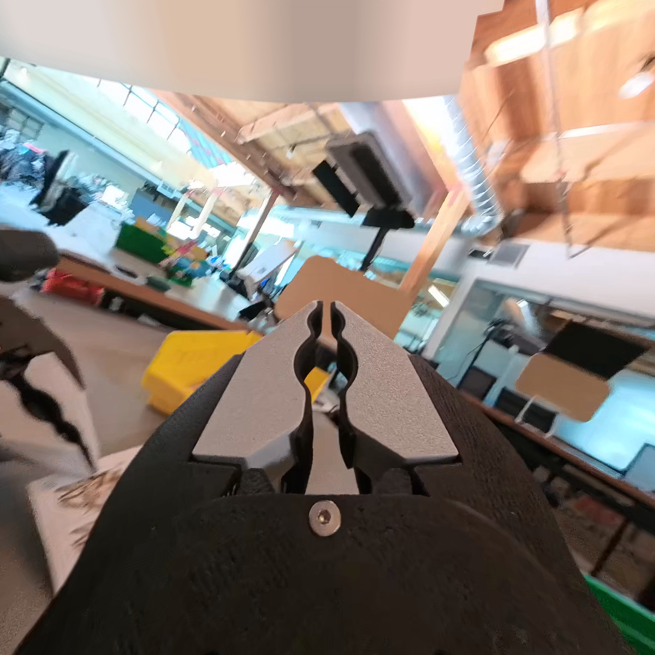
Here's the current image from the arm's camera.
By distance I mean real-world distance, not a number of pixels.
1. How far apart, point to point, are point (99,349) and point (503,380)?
4.09 meters
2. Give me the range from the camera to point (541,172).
2.63 meters
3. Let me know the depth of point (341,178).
0.94 meters
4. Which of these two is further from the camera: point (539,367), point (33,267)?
Point (539,367)
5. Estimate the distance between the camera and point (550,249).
3.52 meters
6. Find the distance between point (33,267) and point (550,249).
4.62 meters
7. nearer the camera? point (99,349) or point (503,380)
Point (99,349)
